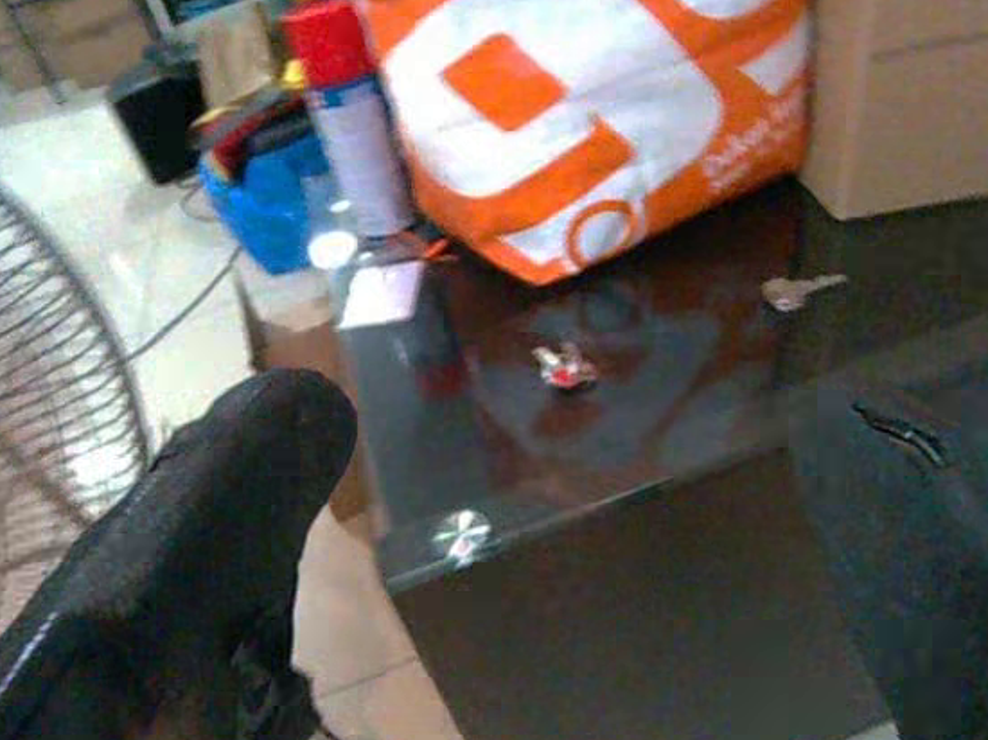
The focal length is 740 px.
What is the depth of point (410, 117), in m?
0.483
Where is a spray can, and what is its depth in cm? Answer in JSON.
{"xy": [324, 29], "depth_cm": 52.3}
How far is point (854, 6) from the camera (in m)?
0.452
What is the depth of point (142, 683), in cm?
6.1
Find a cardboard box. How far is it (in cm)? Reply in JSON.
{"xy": [945, 27], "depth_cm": 43.9}
